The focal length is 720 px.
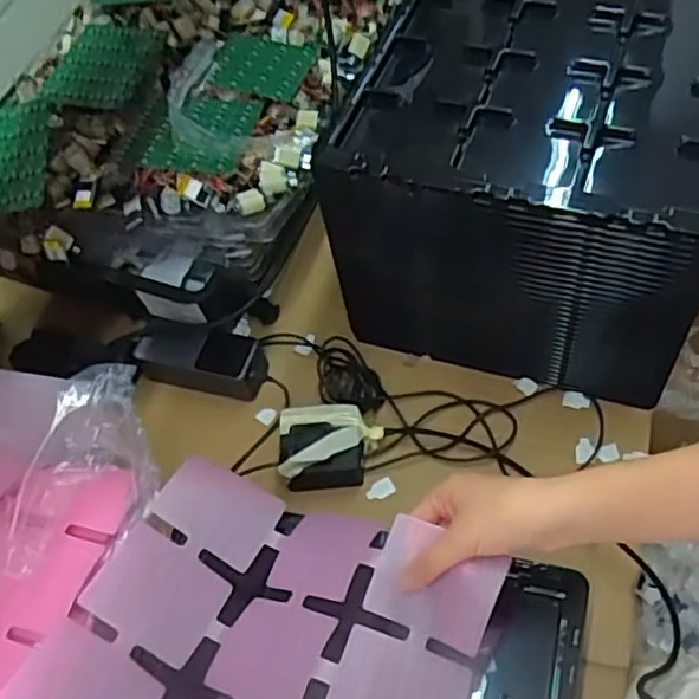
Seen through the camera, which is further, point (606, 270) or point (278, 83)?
point (278, 83)

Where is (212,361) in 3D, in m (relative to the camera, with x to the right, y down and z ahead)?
(-0.139, 0.014, 0.755)

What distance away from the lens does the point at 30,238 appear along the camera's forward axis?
0.75 meters

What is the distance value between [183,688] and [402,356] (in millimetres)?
395

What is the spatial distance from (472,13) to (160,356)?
0.46m

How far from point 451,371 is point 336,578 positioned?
304 millimetres

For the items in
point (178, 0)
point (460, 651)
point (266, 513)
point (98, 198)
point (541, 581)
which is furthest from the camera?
point (178, 0)

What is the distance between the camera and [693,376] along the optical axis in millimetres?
1048

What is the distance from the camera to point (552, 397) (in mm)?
717

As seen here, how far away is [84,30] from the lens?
0.85 metres

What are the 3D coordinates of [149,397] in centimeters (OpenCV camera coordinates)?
(-21.1, 5.4, 78.9)

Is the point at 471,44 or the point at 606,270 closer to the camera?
the point at 606,270

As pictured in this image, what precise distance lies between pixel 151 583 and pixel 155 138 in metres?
0.43

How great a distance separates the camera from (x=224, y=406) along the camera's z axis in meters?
0.77

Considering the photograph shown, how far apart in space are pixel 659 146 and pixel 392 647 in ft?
1.80

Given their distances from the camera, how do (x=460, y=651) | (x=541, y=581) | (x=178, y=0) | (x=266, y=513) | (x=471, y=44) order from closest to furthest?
(x=460, y=651)
(x=541, y=581)
(x=266, y=513)
(x=471, y=44)
(x=178, y=0)

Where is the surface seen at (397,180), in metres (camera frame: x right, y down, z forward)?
(0.041, -0.135, 0.585)

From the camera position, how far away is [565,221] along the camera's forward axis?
1.798 feet

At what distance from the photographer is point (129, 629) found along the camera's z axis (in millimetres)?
510

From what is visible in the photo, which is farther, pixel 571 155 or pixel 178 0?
pixel 178 0

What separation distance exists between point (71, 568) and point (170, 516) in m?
0.08

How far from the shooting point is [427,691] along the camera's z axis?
467mm

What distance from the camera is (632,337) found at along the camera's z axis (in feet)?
2.09
